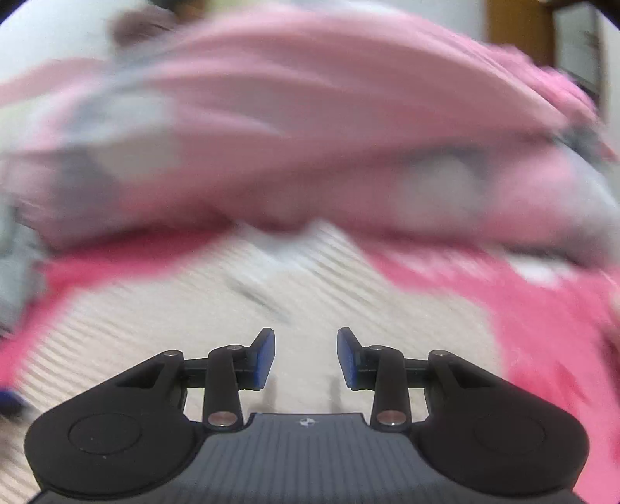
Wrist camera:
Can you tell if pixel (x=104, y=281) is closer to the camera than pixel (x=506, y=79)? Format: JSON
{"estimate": false}
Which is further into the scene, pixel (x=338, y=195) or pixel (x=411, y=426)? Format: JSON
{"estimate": "pixel (x=338, y=195)"}
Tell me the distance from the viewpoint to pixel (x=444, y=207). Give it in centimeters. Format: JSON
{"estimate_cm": 34.6}
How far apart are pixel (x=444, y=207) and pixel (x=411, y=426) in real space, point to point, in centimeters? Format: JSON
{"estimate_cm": 34.9}
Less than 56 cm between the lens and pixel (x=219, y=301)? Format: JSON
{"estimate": true}
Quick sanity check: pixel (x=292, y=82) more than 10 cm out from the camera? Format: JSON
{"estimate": true}
